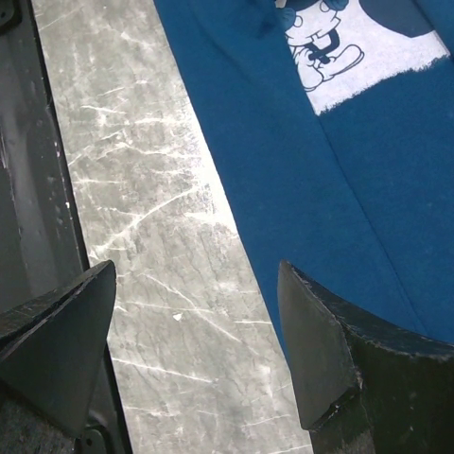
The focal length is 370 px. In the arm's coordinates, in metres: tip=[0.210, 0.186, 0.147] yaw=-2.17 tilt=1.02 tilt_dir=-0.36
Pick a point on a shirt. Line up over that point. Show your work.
Shirt: pixel (390, 170)
Going straight down, the gripper lands at: (268, 267)
Offset right in the picture ~ 0.084 m
Offset up in the picture ~ 0.065 m
Picture right, in the arm's axes = (cos(yaw), sin(yaw)) = (cos(-2.17), sin(-2.17)) = (-0.564, -0.826)
Picture up, in the arm's axes = (-sin(yaw), cos(yaw)) = (0.826, -0.564)
Move = offset right * picture right + offset up * picture up = 0.084 * (-0.564, -0.826) + 0.065 * (0.826, -0.564) = (0.006, -0.106) m
New position = tip + move = (0.210, 0.186) + (0.006, -0.106) = (0.216, 0.080) m
Distance to move = sqrt(0.006**2 + (-0.106)**2) = 0.106 m
Lined up before moving (within 0.02 m)? 0.106 >= 0.02, so no
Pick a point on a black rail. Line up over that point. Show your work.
Black rail: pixel (12, 161)
Going straight down, the gripper lands at: (268, 267)
Offset right in the picture ~ -0.259 m
Offset up in the picture ~ 0.105 m
Picture right, in the arm's axes = (cos(yaw), sin(yaw)) = (cos(-2.17), sin(-2.17)) = (-0.564, -0.826)
Picture up, in the arm's axes = (-sin(yaw), cos(yaw)) = (0.826, -0.564)
Move = offset right * picture right + offset up * picture up = -0.259 * (-0.564, -0.826) + 0.105 * (0.826, -0.564) = (0.233, 0.155) m
New position = tip + move = (0.210, 0.186) + (0.233, 0.155) = (0.443, 0.341) m
Distance to move = sqrt(0.233**2 + 0.155**2) = 0.280 m
Lined up before moving (within 0.02 m)? 0.280 >= 0.02, so no
